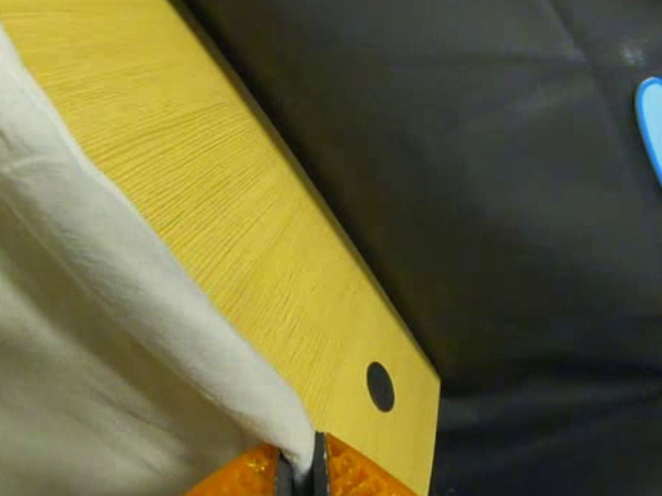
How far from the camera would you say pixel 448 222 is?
483 millimetres

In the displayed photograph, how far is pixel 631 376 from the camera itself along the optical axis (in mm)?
592

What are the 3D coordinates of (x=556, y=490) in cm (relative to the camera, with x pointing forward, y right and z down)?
(58.2, 37.1, 43.9)

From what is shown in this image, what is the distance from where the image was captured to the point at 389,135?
448 mm

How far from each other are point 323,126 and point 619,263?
1.263 feet

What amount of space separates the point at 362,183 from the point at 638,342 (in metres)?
0.470

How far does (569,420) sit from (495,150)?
522 millimetres

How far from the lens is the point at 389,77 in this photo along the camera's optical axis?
416 mm

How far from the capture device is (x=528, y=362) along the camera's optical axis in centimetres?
58.5

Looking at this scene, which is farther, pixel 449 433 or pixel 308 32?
pixel 449 433

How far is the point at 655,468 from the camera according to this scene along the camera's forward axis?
1.737ft

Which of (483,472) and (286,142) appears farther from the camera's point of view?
(483,472)

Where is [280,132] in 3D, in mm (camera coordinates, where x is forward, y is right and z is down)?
(476, -52, -140)

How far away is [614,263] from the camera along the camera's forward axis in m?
0.470

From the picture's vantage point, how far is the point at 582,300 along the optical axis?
1.660 ft

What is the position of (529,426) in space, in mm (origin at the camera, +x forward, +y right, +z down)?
(638, 321, 320)

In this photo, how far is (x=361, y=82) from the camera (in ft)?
1.392

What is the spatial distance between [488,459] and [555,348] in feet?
0.868

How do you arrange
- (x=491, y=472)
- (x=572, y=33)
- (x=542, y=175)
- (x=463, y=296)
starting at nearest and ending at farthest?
(x=572, y=33), (x=542, y=175), (x=463, y=296), (x=491, y=472)

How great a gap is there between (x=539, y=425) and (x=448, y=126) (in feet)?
1.786

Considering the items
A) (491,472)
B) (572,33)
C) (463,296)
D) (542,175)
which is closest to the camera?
(572,33)

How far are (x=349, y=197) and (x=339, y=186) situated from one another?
0.018 m

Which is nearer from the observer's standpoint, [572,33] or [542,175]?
[572,33]
